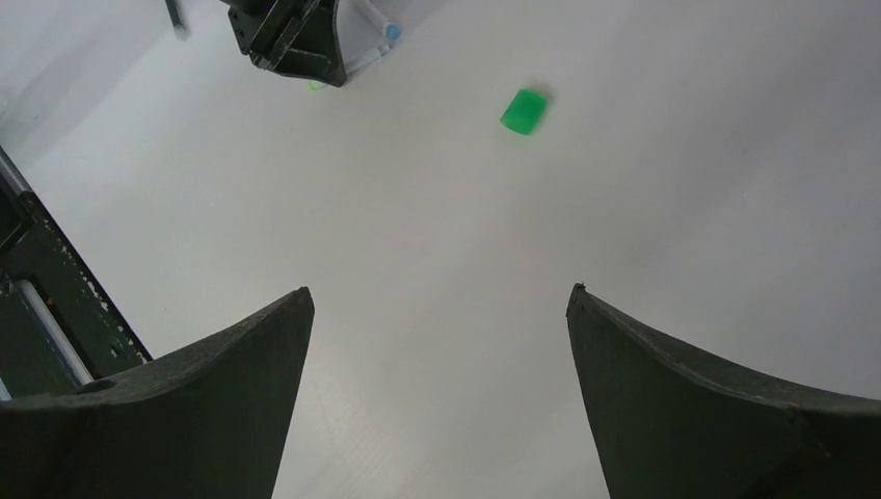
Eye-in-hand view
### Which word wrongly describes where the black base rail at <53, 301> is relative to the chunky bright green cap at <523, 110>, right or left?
right

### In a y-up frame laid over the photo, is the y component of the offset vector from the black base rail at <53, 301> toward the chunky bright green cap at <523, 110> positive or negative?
positive

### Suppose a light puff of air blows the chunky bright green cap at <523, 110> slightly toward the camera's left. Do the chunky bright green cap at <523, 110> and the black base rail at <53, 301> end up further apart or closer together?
closer together

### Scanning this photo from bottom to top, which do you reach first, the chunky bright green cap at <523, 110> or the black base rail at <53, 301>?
the black base rail

